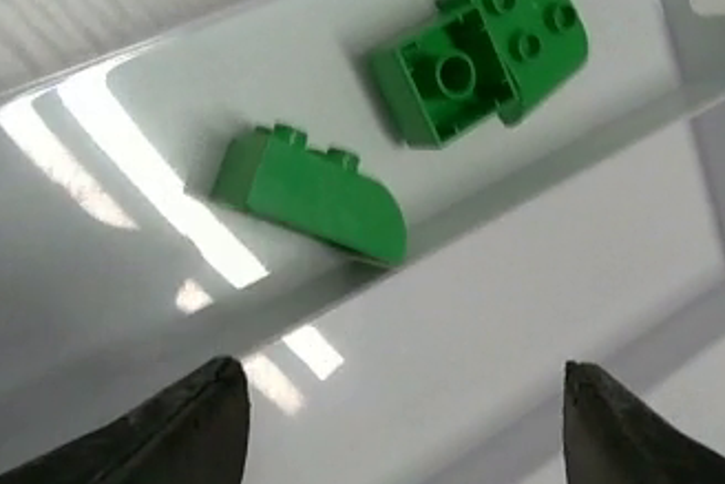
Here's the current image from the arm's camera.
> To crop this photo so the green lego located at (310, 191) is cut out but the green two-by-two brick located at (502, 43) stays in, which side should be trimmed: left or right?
left
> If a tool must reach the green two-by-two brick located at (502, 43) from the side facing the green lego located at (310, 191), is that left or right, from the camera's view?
left
